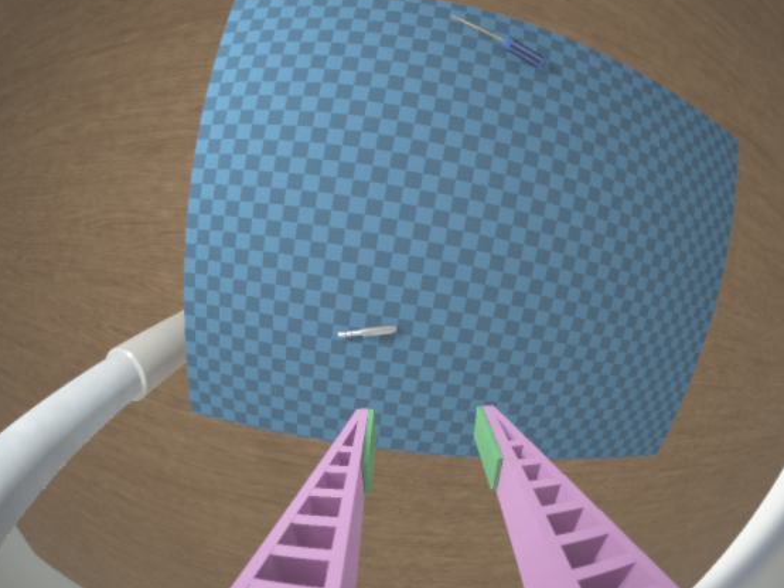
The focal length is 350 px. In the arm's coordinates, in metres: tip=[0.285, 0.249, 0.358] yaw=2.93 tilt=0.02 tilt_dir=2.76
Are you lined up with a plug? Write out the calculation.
Plug: pixel (370, 330)
Going straight down, the gripper lands at: (402, 286)
Error right in the image ≈ -0.039 m
Error up in the image ≈ -0.050 m
Image right, in the arm's axes = (cos(yaw), sin(yaw)) = (cos(2.93), sin(2.93)) = (-0.978, 0.210)
Image up, in the arm's axes = (-sin(yaw), cos(yaw)) = (-0.210, -0.978)
Move = error right × image right + error up × image up = -0.039 × (-0.978, 0.210) + (-0.050) × (-0.210, -0.978) = (0.049, 0.041) m
Target = tip + move = (0.285, 0.249) + (0.049, 0.041) = (0.334, 0.290) m
Length of the move = √(0.049² + 0.041²) = 0.064 m
Lined up (within 0.02 m)? 0.064 ≥ 0.02, so no
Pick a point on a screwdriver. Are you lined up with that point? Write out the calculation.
Screwdriver: pixel (514, 47)
Going straight down, the gripper lands at: (402, 286)
Error right in the image ≈ 0.135 m
Error up in the image ≈ 0.298 m
Image right, in the arm's axes = (cos(yaw), sin(yaw)) = (cos(2.93), sin(2.93)) = (-0.978, 0.210)
Image up, in the arm's axes = (-sin(yaw), cos(yaw)) = (-0.210, -0.978)
Move = error right × image right + error up × image up = 0.135 × (-0.978, 0.210) + 0.298 × (-0.210, -0.978) = (-0.195, -0.263) m
Target = tip + move = (0.285, 0.249) + (-0.195, -0.263) = (0.090, -0.014) m
Length of the move = √((-0.195)² + (-0.263)²) = 0.327 m
Lined up (within 0.02 m)? 0.327 ≥ 0.02, so no
